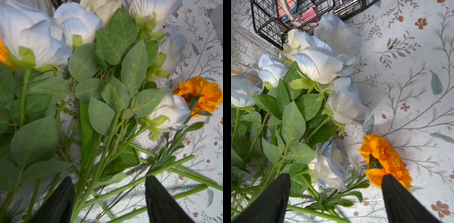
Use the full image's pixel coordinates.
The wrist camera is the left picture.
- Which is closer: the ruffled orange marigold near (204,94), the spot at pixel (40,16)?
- the spot at pixel (40,16)
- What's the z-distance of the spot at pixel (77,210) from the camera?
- 13.3 cm
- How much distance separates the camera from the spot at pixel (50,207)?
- 6.4 cm
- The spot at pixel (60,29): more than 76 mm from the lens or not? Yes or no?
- yes
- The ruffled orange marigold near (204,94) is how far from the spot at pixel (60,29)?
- 22.9 cm
